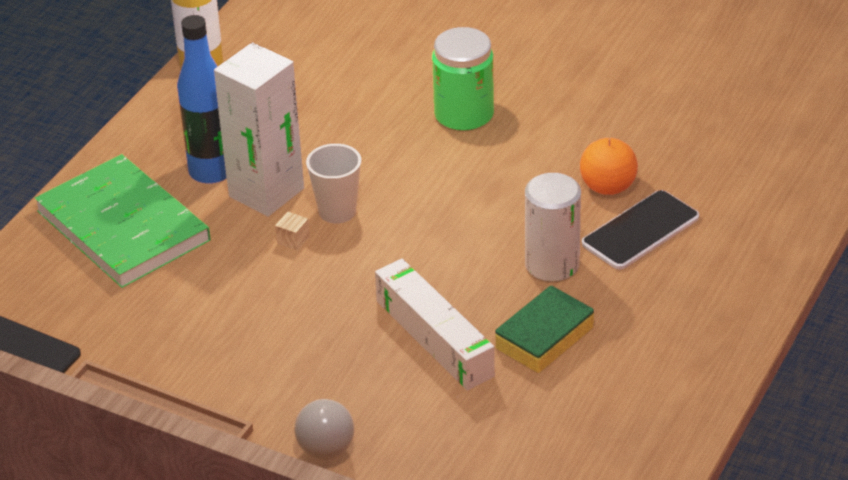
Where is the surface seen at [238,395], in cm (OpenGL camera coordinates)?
(-21.3, -17.8, -247.9)

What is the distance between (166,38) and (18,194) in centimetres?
55.6

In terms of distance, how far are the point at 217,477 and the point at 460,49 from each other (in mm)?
1154

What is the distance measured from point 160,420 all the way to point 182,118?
103.9 cm

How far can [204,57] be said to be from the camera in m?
2.661

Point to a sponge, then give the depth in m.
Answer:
(544, 328), 2.503 m

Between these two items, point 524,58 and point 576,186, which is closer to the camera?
point 576,186

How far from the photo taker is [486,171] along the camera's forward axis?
277.1cm

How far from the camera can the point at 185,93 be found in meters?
2.683

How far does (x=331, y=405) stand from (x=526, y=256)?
36.4 centimetres

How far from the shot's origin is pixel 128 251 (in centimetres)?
264.0

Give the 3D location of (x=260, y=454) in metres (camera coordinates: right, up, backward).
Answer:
(-0.128, -0.168, -1.698)

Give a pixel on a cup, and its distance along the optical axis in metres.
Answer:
[335, 181], 2.646 metres

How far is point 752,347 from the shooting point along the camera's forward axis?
8.241 feet

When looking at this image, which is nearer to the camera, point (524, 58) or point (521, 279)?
point (521, 279)

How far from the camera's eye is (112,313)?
8.498ft

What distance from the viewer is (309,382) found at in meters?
2.491

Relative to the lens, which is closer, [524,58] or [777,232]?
[777,232]

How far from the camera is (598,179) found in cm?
269.0
